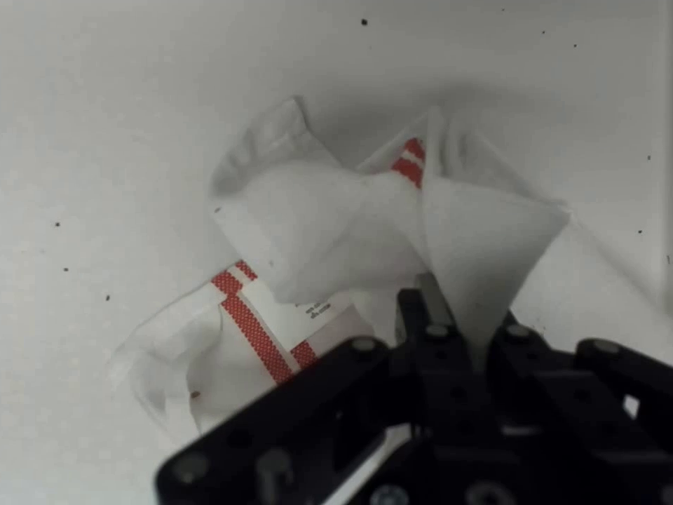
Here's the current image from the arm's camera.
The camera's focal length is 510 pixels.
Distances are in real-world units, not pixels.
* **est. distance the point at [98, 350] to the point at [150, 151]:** 4 in
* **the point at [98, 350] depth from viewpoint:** 10 in
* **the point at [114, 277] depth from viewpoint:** 10 in
